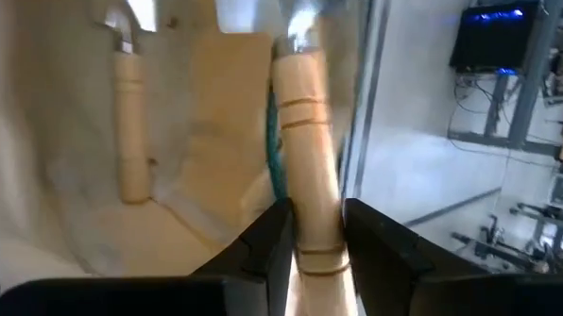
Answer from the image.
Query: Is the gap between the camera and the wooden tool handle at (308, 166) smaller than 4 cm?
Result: no
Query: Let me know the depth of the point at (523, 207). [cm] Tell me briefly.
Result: The point at (523, 207) is at a depth of 363.1 cm.
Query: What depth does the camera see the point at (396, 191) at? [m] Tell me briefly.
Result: From the viewpoint of this photo, the point at (396, 191) is 2.468 m away.
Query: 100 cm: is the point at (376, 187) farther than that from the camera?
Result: yes
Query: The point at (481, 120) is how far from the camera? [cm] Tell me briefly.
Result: The camera sees the point at (481, 120) at a depth of 274.6 cm.
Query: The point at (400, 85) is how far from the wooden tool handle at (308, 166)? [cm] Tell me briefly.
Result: Straight-line distance, the wooden tool handle at (308, 166) to the point at (400, 85): 227.7 cm.
